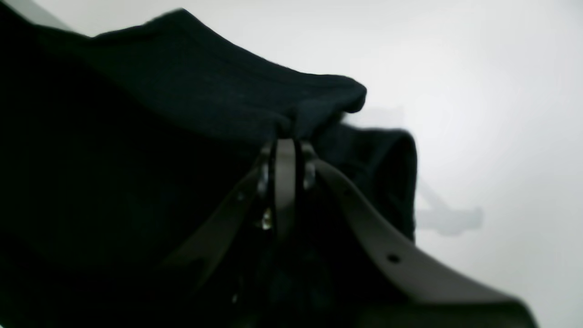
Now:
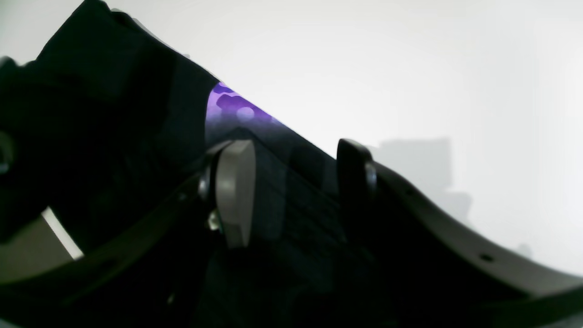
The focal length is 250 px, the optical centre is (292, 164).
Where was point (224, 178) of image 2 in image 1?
moved
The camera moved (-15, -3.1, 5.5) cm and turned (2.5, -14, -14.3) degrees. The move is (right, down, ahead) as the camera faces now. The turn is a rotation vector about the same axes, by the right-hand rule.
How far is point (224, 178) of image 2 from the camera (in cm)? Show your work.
Match in image 1: it moved, so can't triangulate
Depth ≈ 8.5 cm
